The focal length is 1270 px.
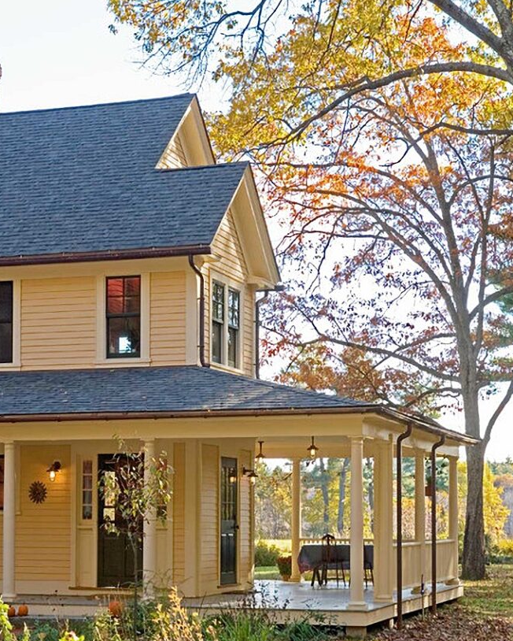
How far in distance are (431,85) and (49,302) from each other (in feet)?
39.5

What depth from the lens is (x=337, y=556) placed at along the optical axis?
78.5 ft

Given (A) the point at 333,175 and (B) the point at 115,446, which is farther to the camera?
(A) the point at 333,175

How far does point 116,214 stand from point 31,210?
180cm

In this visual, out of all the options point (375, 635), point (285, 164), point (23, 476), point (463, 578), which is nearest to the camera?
point (375, 635)

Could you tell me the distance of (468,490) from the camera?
33.0 m

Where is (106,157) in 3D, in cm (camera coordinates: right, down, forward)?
(-288, -313, 2440)

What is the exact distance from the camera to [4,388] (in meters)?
20.8

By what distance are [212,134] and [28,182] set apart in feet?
12.0

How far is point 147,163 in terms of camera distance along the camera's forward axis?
23809mm

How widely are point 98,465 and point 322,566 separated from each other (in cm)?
509

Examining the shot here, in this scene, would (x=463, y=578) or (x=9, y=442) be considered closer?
(x=9, y=442)

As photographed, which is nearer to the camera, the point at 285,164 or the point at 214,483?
the point at 214,483

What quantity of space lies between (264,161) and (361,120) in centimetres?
679

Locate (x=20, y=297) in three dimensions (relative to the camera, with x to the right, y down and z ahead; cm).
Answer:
(-410, -40, 2203)

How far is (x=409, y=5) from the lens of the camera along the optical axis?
2081 centimetres

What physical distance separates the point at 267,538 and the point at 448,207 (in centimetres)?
3227

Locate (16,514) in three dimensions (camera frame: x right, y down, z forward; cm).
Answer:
(-410, 332, 2163)

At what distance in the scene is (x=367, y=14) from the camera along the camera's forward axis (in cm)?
2118

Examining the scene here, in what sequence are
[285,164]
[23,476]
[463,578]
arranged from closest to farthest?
[23,476] → [285,164] → [463,578]

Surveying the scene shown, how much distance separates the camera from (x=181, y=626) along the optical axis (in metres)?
13.8

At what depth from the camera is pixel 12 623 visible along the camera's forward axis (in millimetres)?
18745

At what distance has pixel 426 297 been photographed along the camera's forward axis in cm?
3448
